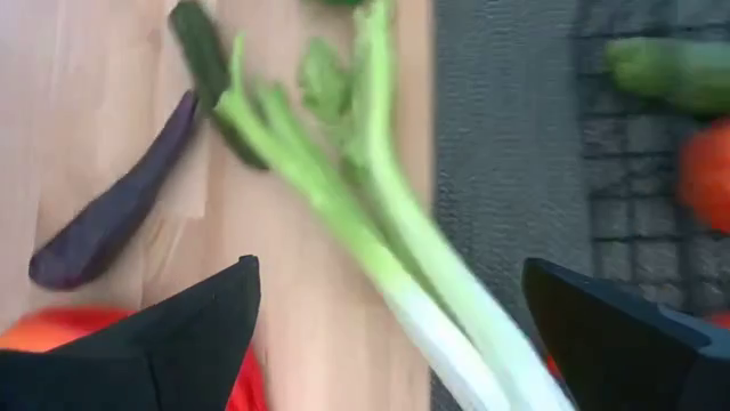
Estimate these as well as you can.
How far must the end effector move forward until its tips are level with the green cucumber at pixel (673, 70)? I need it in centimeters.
About 13.9 centimeters, forward only.
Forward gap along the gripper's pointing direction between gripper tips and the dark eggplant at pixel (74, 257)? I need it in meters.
Approx. 0.122 meters.
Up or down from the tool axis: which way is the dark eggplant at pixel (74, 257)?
Move down.
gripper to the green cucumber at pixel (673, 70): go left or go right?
Hmm, right.
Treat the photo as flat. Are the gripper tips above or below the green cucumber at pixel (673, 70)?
The gripper tips appear below the green cucumber at pixel (673, 70) in the photo.
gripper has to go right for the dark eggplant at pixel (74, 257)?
no
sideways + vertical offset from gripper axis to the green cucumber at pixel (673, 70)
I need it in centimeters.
You'd move 17.5 centimeters right and 5.6 centimeters up.
